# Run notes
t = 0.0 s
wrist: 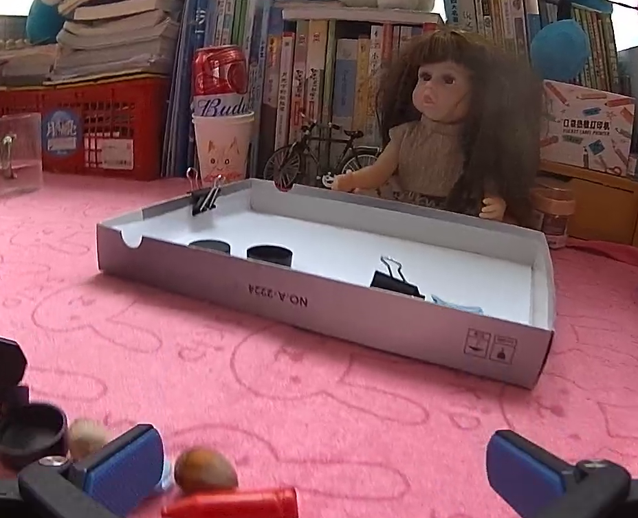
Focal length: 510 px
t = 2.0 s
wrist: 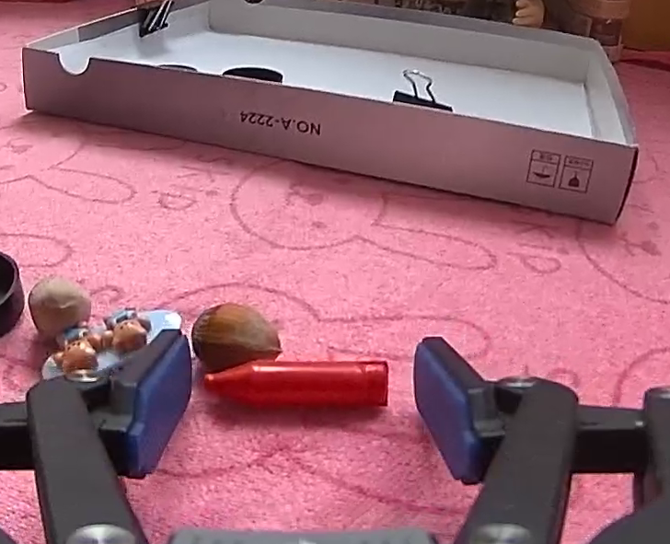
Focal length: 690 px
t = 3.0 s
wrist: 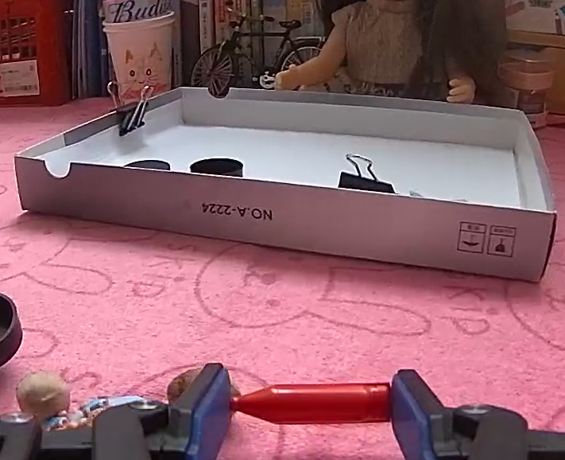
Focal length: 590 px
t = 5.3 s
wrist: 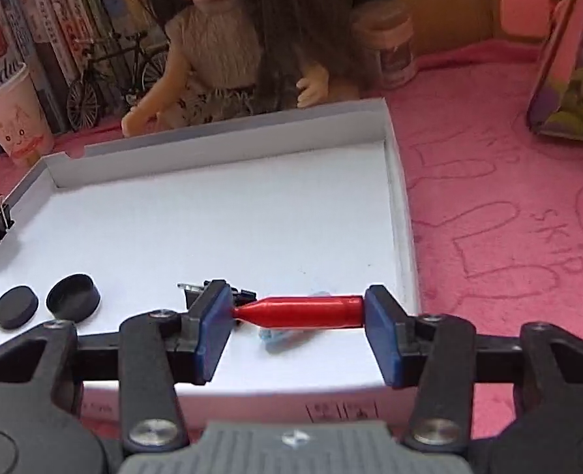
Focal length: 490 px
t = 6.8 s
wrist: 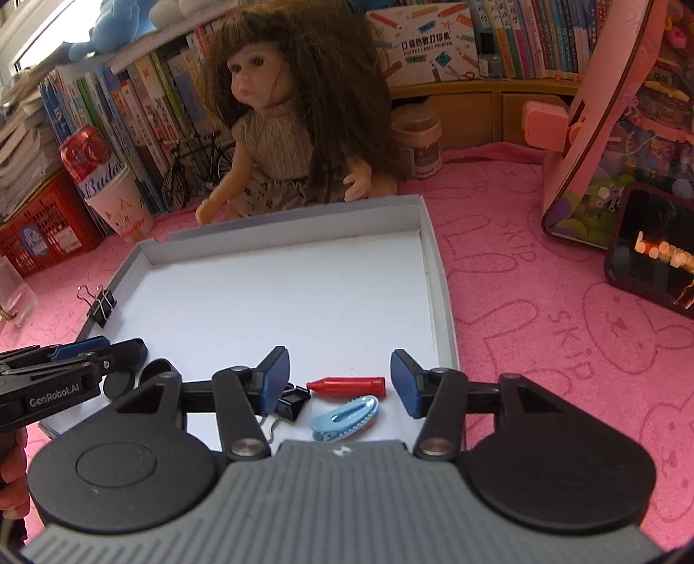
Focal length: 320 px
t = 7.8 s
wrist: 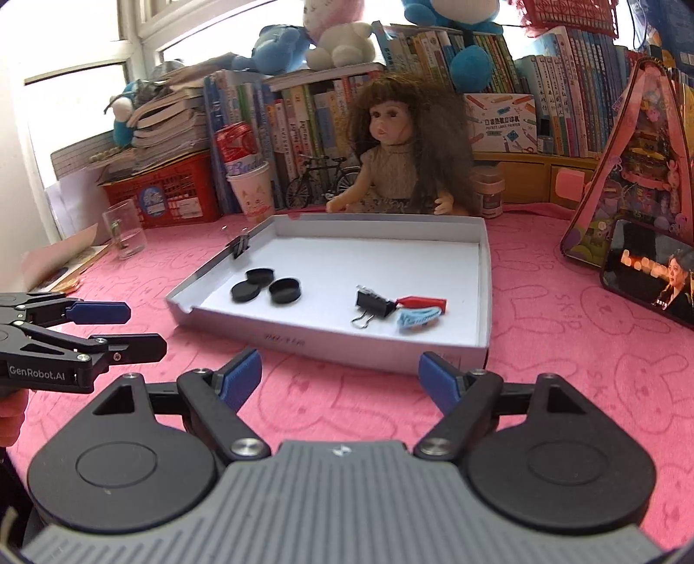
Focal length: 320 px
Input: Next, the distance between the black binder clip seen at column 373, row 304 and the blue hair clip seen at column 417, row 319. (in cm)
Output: 4.4 centimetres
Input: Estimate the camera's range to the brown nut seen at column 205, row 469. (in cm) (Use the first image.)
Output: 16.0 centimetres
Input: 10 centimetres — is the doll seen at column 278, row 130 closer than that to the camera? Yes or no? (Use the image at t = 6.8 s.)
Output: no
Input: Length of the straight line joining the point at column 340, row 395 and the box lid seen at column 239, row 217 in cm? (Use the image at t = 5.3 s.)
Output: 17.0 centimetres
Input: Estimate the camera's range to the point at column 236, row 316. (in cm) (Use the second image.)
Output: 17.9 centimetres
